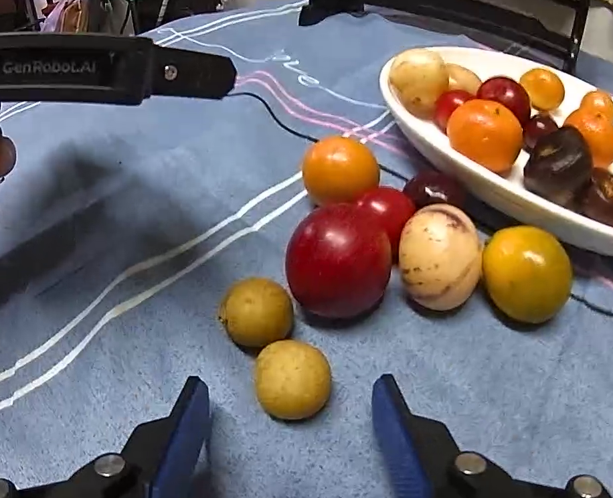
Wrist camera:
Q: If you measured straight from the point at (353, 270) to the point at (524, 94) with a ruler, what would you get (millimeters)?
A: In the real scene, the point at (353, 270) and the point at (524, 94) are separated by 192mm, point to point.
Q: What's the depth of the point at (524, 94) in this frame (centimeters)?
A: From the viewpoint of this photo, the point at (524, 94) is 23.1cm away.
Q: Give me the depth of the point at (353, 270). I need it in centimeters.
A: The point at (353, 270) sits 14.2cm from the camera.
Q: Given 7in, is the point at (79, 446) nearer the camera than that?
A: yes
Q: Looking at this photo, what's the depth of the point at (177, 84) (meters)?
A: Relative to the camera, the point at (177, 84) sits at a depth of 0.137m.
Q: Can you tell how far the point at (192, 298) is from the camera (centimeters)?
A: The range from the camera to the point at (192, 298) is 16.6cm.
